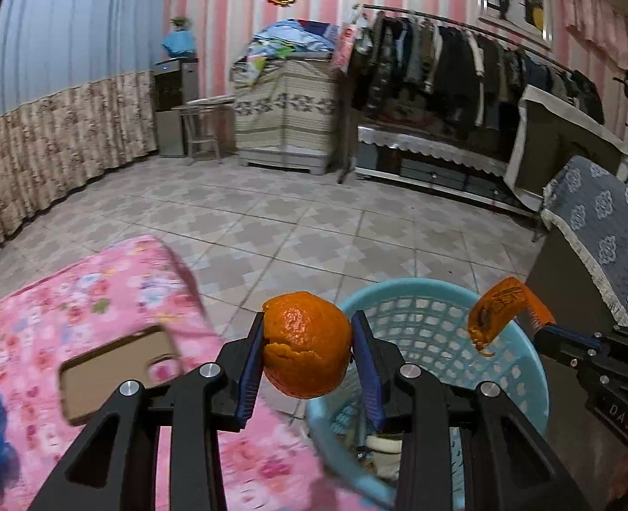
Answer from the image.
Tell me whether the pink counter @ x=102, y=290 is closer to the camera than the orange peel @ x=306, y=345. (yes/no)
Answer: No
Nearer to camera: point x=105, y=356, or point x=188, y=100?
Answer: Point x=105, y=356
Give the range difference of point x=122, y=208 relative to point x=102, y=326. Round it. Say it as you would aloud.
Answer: One hundred twenty-two centimetres
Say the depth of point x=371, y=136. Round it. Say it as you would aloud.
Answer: One hundred seventy-six centimetres
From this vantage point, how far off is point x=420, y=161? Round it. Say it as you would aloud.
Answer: One hundred seventy-six centimetres
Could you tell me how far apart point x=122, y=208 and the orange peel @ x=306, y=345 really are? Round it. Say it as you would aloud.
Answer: One hundred eighty-seven centimetres
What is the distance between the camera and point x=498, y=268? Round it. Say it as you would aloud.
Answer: One hundred seventeen centimetres
